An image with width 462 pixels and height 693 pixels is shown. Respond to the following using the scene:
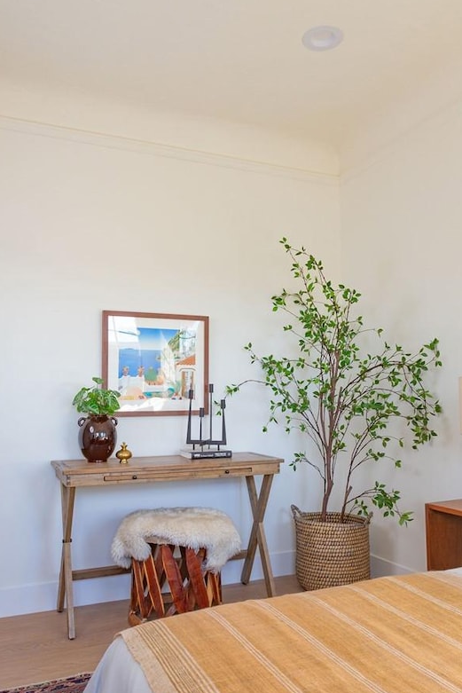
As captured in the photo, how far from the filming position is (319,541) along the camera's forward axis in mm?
3140

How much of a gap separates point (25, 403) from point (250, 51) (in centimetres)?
210

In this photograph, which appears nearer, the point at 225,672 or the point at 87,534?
the point at 225,672

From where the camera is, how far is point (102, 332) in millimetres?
3238

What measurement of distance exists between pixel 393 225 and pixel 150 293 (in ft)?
4.85

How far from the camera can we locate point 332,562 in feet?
10.2

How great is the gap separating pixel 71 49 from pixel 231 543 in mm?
2480

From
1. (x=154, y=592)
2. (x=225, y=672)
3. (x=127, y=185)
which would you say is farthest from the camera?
(x=127, y=185)

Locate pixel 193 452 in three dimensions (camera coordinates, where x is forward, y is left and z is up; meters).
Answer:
(3.13, 0.20, -0.58)

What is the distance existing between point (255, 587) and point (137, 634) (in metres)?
2.29

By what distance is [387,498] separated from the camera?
3.18m

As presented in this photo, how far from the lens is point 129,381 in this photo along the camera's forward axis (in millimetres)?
3277

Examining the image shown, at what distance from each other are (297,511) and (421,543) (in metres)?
0.70

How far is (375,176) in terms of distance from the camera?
3.65m

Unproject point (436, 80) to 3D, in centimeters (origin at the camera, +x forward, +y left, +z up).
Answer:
(313, -107, 139)

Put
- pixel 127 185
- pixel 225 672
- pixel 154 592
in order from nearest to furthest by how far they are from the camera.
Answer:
pixel 225 672 → pixel 154 592 → pixel 127 185

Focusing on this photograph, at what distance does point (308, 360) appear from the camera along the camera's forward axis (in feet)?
12.4

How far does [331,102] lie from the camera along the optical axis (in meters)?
3.41

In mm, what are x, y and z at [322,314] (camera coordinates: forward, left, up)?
(3868, -600, 208)

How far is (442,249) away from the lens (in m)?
3.11

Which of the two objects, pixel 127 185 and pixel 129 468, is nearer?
pixel 129 468

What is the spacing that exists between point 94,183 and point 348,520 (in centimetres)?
242

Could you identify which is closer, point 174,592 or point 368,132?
point 174,592
